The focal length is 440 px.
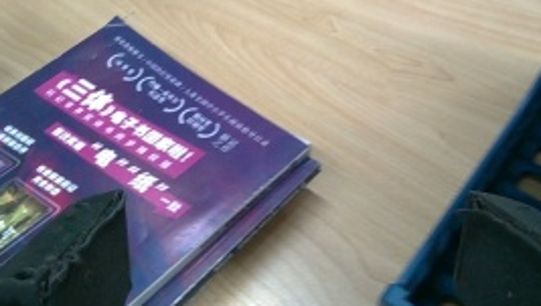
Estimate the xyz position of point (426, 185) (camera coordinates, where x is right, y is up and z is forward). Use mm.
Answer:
(91, -19, 260)

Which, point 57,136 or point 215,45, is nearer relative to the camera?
point 57,136

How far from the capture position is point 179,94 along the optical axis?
0.28 metres

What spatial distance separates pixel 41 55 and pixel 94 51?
0.10m

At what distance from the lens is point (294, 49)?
1.144 ft

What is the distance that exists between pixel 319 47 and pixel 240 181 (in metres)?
0.16

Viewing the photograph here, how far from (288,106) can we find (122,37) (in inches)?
5.00

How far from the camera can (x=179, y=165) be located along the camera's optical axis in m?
0.24

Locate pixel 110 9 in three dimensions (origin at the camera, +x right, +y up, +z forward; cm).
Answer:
(-14.8, 13.2, 40.9)

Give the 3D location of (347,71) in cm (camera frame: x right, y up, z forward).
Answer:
(5.6, 5.8, 32.8)

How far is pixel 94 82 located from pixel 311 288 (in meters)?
0.19

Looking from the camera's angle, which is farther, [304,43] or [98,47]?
[304,43]

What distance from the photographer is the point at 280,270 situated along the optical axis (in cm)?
23.2

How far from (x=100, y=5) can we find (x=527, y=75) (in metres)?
0.36

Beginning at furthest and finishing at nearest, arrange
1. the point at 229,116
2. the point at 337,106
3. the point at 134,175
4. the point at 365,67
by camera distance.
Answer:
the point at 365,67 > the point at 337,106 > the point at 229,116 > the point at 134,175

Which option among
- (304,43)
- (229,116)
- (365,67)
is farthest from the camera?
(304,43)

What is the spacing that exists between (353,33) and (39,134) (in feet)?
0.79

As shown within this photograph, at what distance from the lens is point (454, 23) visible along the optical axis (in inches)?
13.94

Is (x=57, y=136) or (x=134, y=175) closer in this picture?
(x=134, y=175)

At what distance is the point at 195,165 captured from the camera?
241 millimetres

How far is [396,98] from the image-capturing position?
0.31m

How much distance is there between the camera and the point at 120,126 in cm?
26.4

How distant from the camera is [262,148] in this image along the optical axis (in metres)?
0.24
